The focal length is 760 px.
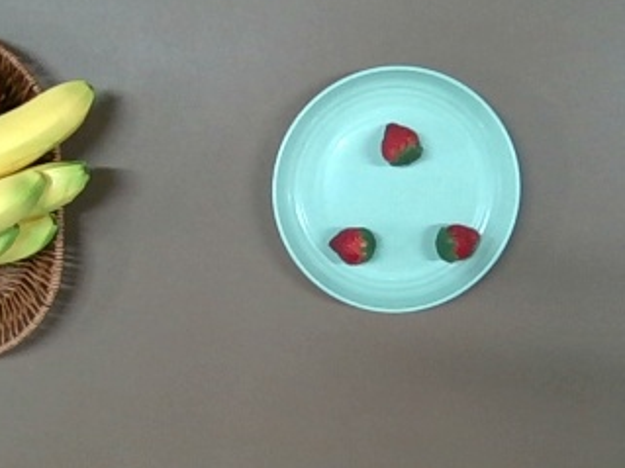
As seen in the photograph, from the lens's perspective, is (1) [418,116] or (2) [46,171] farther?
(1) [418,116]

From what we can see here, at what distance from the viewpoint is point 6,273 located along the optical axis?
64.7 cm

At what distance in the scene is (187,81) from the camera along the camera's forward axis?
63.0 cm

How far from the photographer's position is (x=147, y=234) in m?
0.649

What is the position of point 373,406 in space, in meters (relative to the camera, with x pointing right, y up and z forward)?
(0.053, -0.151, 0.663)

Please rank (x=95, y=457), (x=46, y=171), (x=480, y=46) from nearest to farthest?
(x=46, y=171) < (x=480, y=46) < (x=95, y=457)

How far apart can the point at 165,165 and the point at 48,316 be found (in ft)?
0.561

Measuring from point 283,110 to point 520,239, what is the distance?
22.5 cm

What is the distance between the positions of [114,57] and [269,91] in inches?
5.16

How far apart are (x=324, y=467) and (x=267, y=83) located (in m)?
0.338

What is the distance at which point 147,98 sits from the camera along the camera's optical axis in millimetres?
633

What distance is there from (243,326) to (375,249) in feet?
0.432

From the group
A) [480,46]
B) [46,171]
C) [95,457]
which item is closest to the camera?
[46,171]

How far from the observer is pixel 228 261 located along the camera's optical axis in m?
0.650

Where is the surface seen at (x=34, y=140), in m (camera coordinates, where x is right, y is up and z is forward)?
(-0.209, 0.070, 0.568)

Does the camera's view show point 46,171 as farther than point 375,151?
No

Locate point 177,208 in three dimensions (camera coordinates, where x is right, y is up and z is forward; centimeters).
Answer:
(-11.5, 2.1, 64.5)

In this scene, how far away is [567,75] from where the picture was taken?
24.39 inches

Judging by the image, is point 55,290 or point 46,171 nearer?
point 46,171

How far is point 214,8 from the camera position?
0.622 m

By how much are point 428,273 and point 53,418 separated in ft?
1.174

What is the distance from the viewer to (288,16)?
0.621 metres

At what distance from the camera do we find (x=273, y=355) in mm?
660
